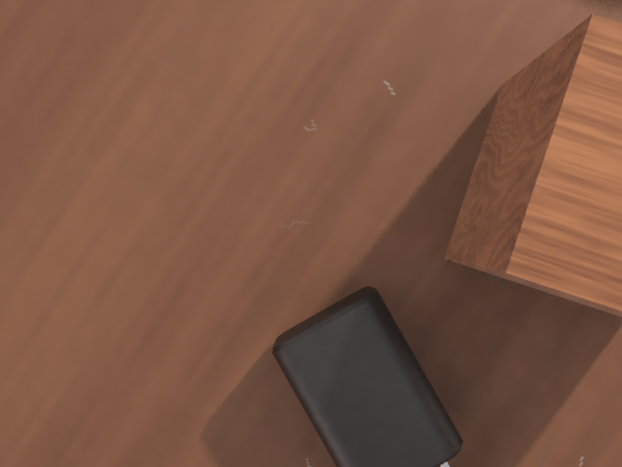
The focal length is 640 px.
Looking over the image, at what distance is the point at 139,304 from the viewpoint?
0.450ft

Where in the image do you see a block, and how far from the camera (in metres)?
(603, 178), 0.092 metres

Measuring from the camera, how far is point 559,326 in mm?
136

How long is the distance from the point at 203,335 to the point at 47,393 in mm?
36

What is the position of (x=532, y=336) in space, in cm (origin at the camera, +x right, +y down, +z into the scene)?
(4.6, 2.2, 13.6)

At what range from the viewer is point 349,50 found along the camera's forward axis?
13.6 cm

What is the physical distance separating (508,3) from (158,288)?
9.5cm

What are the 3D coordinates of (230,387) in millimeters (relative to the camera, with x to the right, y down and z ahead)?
(-17, 33, 137)

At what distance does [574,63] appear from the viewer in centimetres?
9.2

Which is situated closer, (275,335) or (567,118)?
(567,118)

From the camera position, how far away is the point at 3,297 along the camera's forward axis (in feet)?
0.451

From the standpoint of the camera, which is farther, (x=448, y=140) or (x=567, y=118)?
(x=448, y=140)

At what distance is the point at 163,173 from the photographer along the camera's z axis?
0.137 meters

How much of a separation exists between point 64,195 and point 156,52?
36 millimetres

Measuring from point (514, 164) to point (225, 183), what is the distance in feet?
0.197

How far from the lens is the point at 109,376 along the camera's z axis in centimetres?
13.7

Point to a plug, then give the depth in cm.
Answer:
(370, 402), 11.9 cm

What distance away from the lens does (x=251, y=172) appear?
137mm
